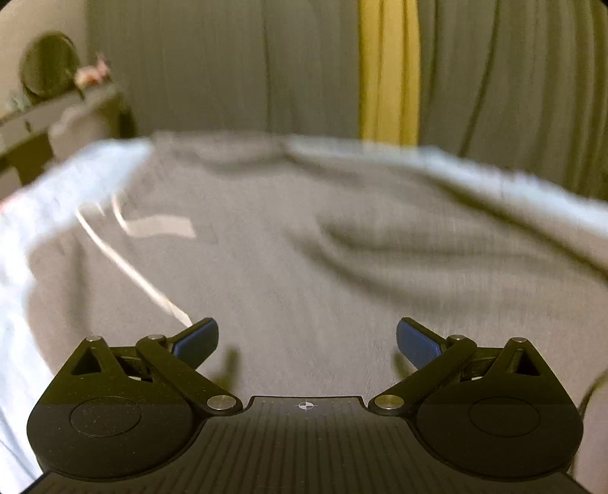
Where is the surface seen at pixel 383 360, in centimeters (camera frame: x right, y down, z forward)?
(4.6, 6.4, 15.5)

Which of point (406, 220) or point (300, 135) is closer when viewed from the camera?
point (406, 220)

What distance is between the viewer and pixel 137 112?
1268 millimetres

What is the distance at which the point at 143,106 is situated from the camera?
124.3 centimetres

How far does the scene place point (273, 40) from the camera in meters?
0.94

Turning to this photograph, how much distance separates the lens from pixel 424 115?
99.4 centimetres

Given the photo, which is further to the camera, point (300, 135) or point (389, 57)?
point (300, 135)

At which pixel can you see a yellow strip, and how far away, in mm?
[387,68], 879 mm

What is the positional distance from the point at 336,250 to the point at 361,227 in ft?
0.12

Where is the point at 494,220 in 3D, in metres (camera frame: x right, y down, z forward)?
(0.229, -0.038, 0.288)

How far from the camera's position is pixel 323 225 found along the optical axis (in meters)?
0.24

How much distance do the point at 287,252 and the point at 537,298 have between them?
0.22 metres

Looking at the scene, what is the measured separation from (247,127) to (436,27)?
0.94m

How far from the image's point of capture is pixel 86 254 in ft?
0.72

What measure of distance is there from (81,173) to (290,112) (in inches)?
35.28

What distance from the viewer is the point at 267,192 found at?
11.61 inches

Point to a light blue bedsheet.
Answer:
(57, 182)

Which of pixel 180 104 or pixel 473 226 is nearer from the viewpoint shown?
pixel 473 226

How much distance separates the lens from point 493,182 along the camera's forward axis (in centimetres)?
41.5

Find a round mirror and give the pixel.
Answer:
(45, 68)
